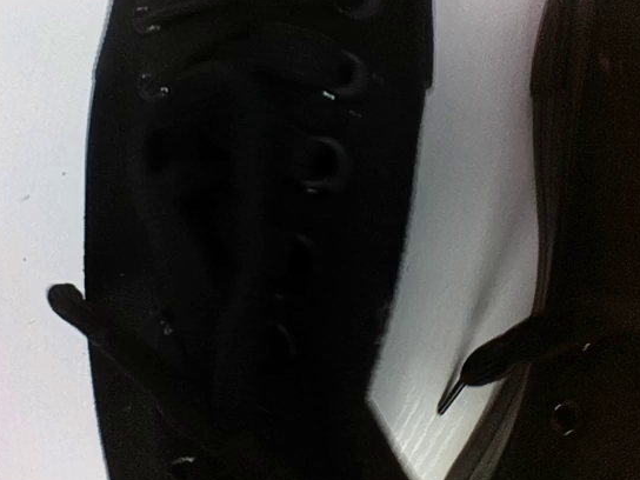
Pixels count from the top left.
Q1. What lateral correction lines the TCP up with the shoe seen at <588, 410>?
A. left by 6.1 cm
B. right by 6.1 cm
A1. B. right by 6.1 cm

